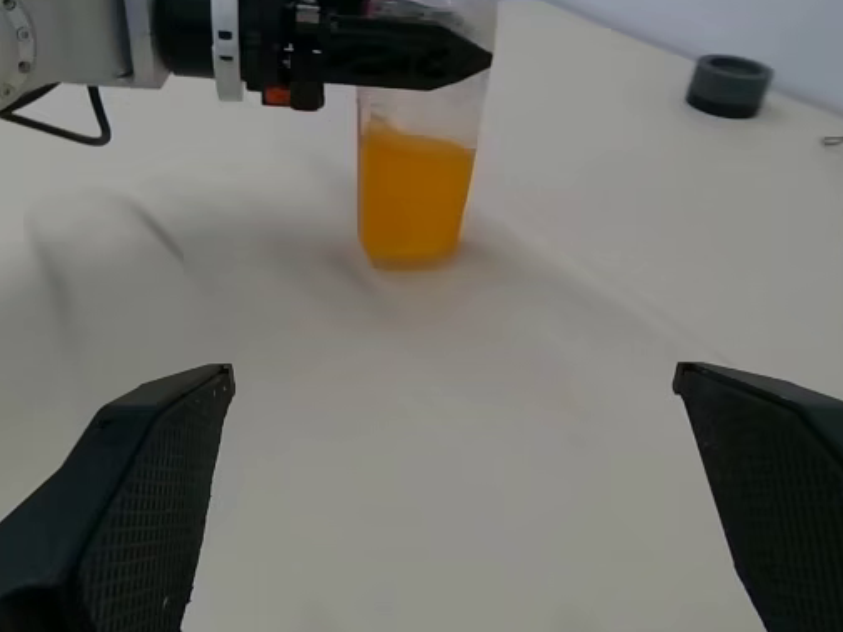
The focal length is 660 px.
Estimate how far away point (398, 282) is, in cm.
35.1
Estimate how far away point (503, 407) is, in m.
0.284
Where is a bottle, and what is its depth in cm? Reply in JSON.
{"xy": [418, 137], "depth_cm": 32.0}
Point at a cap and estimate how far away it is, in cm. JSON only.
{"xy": [728, 87], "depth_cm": 56.7}
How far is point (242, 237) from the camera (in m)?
0.376
